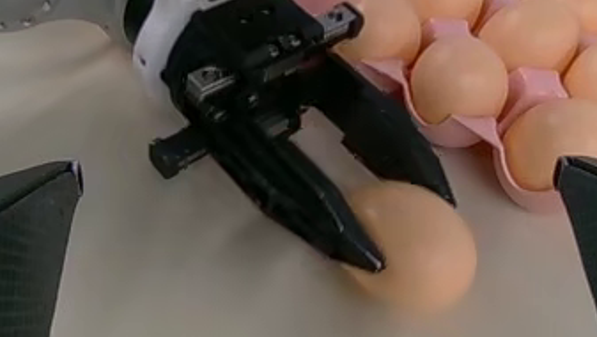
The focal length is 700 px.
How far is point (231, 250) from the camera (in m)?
0.263
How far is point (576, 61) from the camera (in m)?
0.302
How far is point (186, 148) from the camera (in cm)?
24.4
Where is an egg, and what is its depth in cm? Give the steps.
Pixel: (426, 242)
Edge pixels: (409, 312), (413, 185)
Size in the image = √((413 − 409)² + (312 − 185)²) = 127 px
True size ≈ 4.1 cm
Distance from the camera = focal length × true size ÷ size in the image = 700 × 4.1 ÷ 127 = 22.6 cm
